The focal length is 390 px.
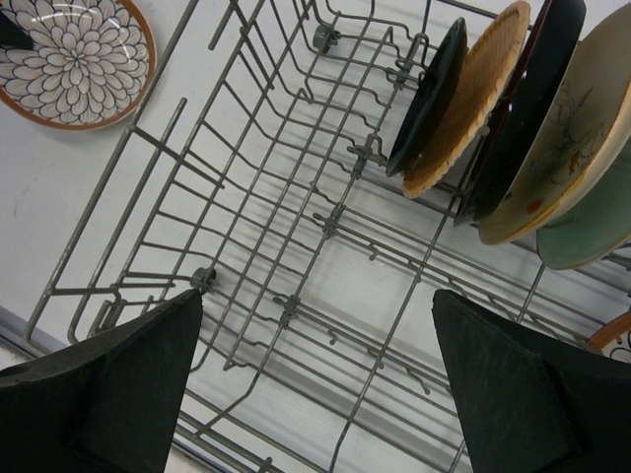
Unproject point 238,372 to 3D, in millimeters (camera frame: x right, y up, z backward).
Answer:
(-96, -156, -451)

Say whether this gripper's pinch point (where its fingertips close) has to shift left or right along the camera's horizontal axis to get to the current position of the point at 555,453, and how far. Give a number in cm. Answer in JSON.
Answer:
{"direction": "right", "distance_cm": 4.7}

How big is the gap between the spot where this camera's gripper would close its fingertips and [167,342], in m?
0.055

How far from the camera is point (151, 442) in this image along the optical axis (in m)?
0.105

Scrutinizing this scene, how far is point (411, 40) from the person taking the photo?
18.52 inches

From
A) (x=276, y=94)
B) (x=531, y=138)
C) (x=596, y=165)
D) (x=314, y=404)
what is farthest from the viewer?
(x=276, y=94)

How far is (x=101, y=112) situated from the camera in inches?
20.50

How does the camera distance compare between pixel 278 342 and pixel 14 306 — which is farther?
pixel 14 306

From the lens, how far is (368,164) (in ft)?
1.489

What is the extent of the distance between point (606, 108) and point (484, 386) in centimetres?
20.1

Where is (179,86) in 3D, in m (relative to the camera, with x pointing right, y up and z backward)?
(-0.186, 0.203, -0.512)

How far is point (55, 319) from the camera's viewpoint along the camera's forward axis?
495 mm

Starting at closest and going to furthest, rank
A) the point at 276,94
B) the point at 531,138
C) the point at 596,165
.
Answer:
the point at 596,165, the point at 531,138, the point at 276,94

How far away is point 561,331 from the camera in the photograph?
1.309 ft

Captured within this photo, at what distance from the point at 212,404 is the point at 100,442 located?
1.326ft

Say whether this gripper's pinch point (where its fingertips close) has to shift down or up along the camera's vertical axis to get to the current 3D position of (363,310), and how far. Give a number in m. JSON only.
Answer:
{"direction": "down", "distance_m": 0.057}

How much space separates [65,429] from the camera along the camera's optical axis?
70 mm

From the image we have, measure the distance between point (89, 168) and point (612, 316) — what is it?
0.647 meters

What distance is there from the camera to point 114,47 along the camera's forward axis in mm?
525

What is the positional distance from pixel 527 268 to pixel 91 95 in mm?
592

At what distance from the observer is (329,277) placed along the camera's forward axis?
441 mm

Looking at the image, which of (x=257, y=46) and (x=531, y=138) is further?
(x=257, y=46)

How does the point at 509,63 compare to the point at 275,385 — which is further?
the point at 275,385

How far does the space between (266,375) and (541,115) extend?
368 millimetres

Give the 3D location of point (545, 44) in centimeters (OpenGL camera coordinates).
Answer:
(13.4, 11.6, -22.8)

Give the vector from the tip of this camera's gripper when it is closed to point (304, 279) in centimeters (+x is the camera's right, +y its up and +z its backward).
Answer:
(-1.6, -2.2, -29.2)

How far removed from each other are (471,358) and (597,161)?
0.159 meters
